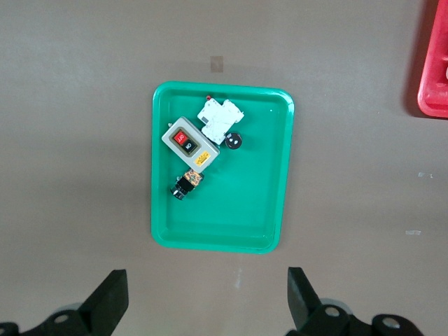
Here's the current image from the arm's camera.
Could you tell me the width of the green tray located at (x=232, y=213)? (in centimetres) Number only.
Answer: 26.2
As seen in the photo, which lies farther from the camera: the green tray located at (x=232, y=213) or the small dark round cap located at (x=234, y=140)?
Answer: green tray
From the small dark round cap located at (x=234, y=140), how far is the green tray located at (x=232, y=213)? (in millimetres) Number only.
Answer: 168
